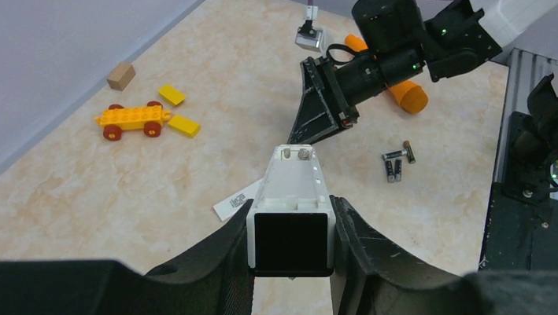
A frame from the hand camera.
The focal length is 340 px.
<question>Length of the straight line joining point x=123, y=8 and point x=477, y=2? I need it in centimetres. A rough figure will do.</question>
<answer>61 cm</answer>
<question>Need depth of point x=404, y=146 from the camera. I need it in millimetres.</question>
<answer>575 mm</answer>
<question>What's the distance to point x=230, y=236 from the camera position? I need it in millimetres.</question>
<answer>101 mm</answer>
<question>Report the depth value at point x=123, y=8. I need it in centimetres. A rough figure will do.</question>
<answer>67 cm</answer>
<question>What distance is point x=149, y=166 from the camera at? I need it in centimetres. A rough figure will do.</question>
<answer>55 cm</answer>
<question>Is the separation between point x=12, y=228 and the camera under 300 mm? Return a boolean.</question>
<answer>False</answer>
